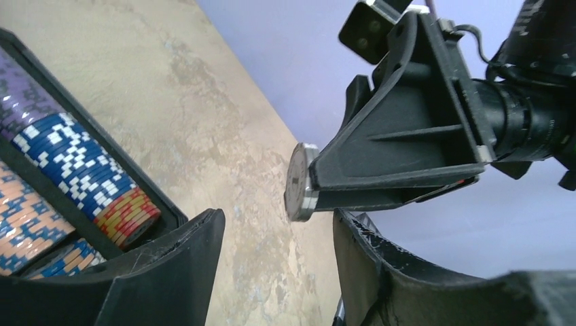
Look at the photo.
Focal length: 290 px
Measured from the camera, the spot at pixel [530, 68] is 19 cm away.
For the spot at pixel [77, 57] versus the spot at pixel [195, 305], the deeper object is the spot at pixel [77, 57].
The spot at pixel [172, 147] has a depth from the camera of 34 cm.
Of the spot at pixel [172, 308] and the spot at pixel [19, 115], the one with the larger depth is the spot at pixel [19, 115].
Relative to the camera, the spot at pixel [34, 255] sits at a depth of 15 cm.
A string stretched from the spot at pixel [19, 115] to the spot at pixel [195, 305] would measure 17 cm.
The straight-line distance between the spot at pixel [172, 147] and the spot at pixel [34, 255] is 20 cm.
